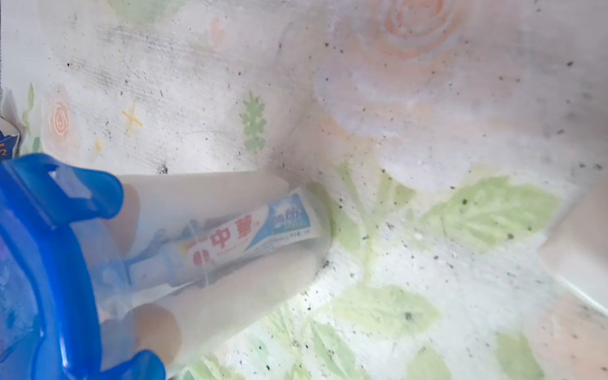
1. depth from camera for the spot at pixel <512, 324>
6.5 inches
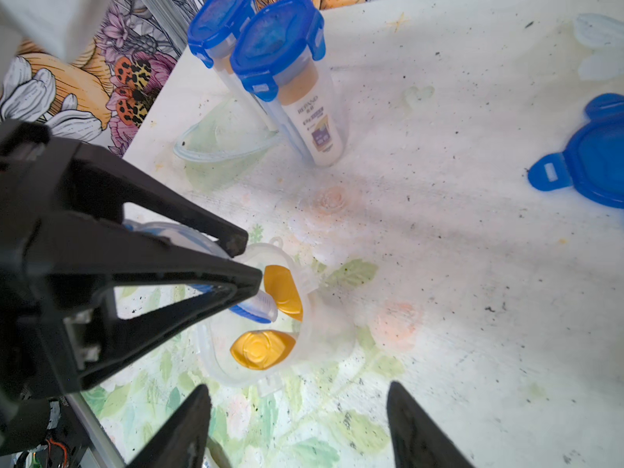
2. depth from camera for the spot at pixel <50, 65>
19.8 inches
